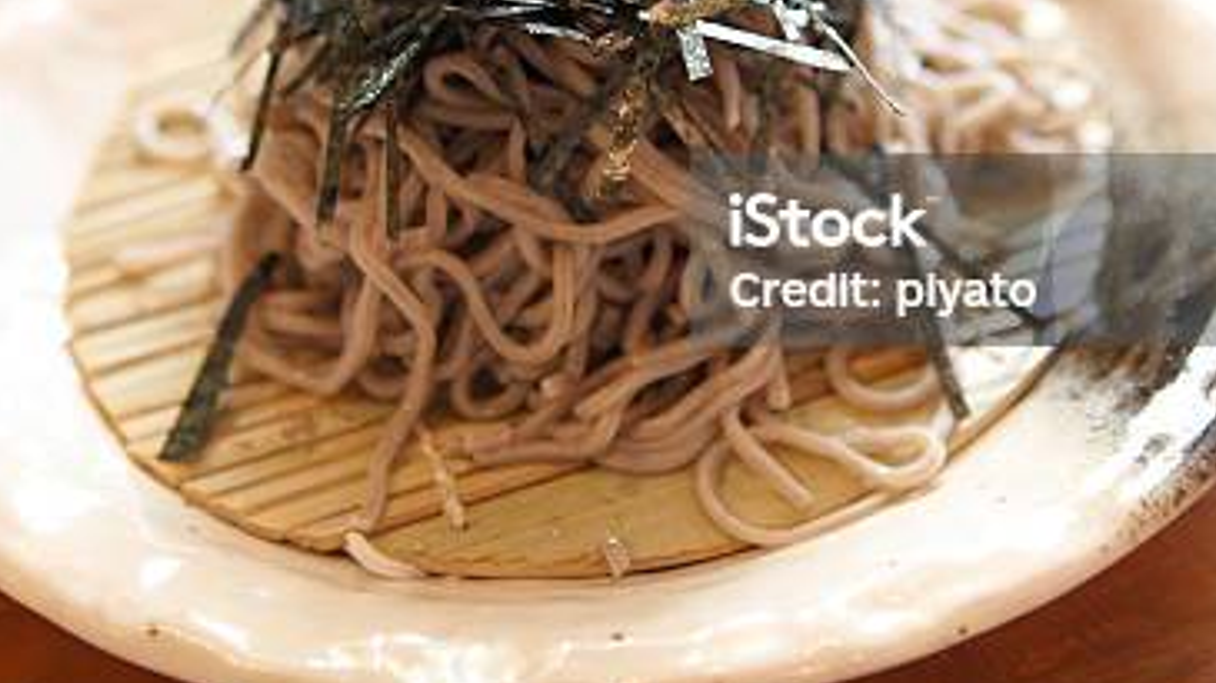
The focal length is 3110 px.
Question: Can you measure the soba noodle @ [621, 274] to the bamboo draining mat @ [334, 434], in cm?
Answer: ~5.5 cm

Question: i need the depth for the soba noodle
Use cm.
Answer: ~52.7 cm

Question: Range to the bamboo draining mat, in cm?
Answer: ~52.4 cm

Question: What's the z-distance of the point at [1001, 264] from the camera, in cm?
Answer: ~53.0 cm

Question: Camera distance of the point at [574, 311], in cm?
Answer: ~52.0 cm

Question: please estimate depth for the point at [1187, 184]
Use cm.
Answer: ~52.5 cm

